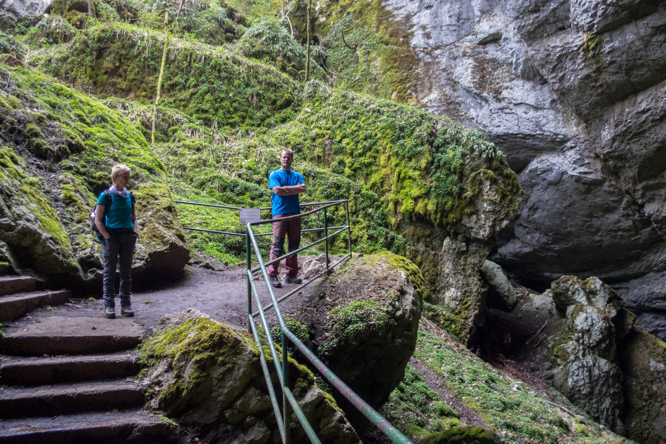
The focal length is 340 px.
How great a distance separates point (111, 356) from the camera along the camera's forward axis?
2.69m

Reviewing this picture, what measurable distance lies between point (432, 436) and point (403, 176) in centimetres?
778

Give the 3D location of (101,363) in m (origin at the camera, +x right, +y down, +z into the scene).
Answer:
(-1.77, 1.08, 2.57)

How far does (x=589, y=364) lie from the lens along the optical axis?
9664mm

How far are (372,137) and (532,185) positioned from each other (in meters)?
7.42

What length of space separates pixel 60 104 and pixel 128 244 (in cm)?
519

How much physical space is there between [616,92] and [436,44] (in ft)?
23.3

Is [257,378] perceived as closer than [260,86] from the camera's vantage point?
Yes

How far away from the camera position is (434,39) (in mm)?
14961

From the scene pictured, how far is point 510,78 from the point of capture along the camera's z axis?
13.1 meters

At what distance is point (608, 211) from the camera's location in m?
12.7

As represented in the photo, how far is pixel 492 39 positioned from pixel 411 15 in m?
4.25

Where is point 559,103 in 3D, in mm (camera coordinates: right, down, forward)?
(8276, -4338, 12328)

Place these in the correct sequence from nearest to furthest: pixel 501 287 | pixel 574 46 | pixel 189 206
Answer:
pixel 189 206 → pixel 574 46 → pixel 501 287

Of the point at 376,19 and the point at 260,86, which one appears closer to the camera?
the point at 260,86

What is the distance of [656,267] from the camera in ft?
42.9

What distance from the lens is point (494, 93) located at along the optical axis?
13.3 metres

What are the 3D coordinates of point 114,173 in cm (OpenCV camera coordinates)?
(-235, -52, 362)

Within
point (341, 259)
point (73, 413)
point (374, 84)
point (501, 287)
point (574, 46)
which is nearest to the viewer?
point (73, 413)

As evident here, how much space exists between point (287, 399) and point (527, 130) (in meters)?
14.2

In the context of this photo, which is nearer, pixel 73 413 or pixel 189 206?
pixel 73 413

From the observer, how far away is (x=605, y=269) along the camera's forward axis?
14.4m

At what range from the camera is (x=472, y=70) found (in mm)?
13812
